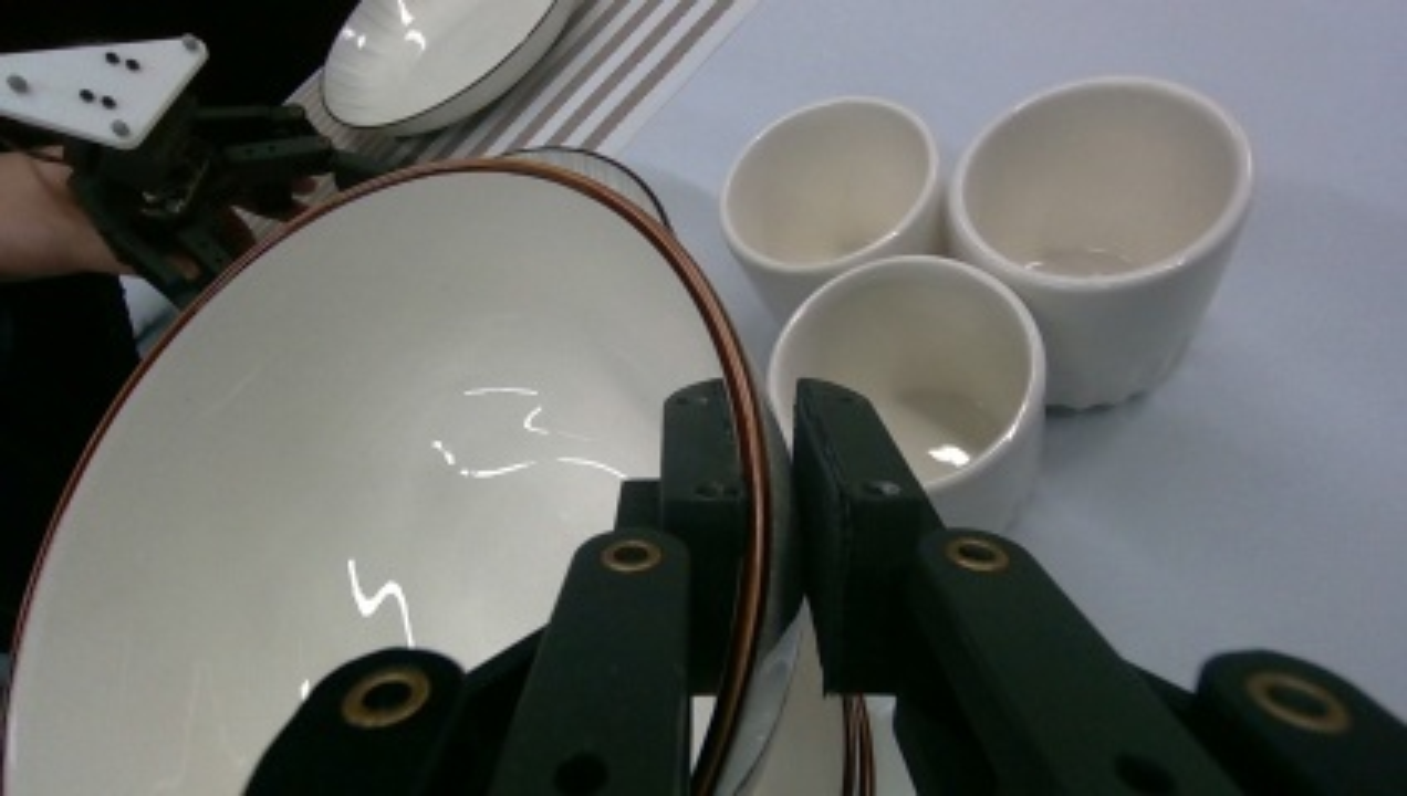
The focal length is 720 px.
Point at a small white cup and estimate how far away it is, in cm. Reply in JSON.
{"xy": [1100, 180], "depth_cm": 19.7}
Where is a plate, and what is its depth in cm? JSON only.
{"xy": [379, 432], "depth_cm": 17.8}
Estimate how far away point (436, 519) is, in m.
0.186
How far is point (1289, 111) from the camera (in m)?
0.226
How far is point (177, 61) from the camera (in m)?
0.295
